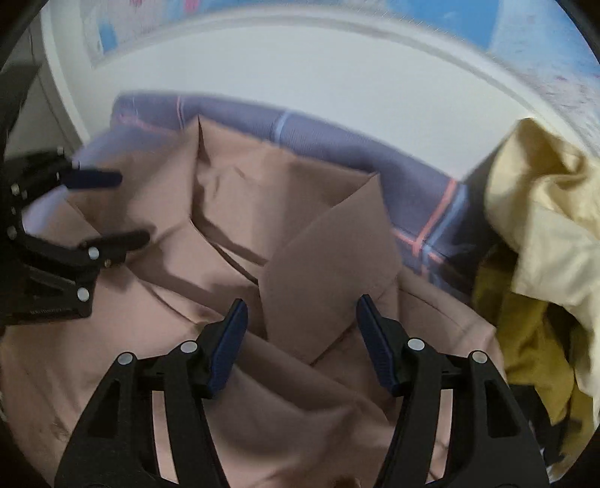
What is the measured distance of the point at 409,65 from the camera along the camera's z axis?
0.112 metres

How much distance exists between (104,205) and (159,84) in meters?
0.227

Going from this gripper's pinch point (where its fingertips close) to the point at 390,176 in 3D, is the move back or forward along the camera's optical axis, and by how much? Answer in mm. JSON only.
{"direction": "forward", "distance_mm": 52}

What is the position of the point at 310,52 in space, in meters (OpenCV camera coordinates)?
(0.009, -0.158, 0.141)

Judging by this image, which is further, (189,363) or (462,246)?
(462,246)

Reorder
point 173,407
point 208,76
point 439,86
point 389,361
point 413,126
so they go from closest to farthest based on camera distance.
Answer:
point 173,407 < point 389,361 < point 439,86 < point 413,126 < point 208,76

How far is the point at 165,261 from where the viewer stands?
0.169 m

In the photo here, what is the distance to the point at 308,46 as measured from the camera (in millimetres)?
137

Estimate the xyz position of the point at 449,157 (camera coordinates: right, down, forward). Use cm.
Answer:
(12.1, -7.0, 14.7)

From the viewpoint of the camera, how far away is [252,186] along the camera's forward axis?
0.203m

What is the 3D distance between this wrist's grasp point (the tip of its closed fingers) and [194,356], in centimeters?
7.4

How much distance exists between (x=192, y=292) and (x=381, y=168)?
182 millimetres

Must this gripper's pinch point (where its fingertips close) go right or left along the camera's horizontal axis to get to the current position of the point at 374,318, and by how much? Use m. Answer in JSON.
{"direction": "right", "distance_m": 0.030}

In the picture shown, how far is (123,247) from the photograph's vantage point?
0.148 m

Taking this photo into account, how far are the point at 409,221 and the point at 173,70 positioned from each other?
13.87 inches

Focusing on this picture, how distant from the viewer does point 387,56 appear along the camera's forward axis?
0.115m

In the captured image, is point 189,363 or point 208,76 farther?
point 208,76

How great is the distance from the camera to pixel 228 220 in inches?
7.48

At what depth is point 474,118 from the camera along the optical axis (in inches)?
4.35

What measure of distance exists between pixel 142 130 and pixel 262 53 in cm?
24.1

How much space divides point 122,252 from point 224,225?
92 mm

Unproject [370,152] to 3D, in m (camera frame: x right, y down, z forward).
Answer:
(0.061, -0.079, 0.180)

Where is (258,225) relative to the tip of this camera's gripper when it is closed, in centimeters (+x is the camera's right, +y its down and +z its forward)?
(-3.4, -5.3, 5.8)

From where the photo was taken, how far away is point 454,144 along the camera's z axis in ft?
0.448

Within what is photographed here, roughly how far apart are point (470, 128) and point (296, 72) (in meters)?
0.151

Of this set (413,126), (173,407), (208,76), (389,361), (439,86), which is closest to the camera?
(173,407)

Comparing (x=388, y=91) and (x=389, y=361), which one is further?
(x=388, y=91)
